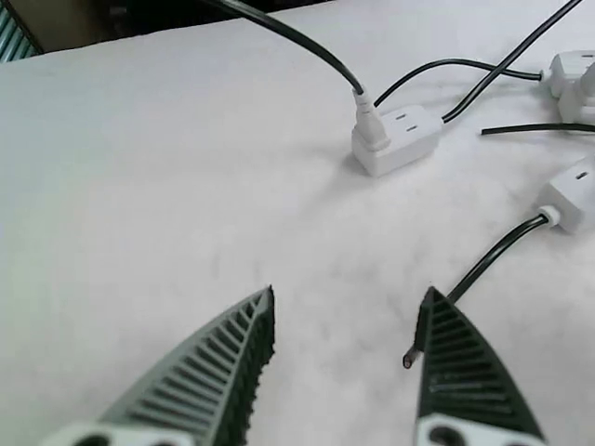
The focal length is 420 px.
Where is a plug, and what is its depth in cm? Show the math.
Position in the image: (389, 141)
Endpoints: (353, 133), (439, 138)
Size in pixels = √((439 - 353)² + (138 - 133)²) = 86 px
Physical size ≈ 5.4 cm
Depth = focal length × physical size / size in pixels = 420 × 5.4 / 86 = 26.4 cm
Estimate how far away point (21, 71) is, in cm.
39.7
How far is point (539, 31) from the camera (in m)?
0.284
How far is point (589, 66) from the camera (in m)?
0.245
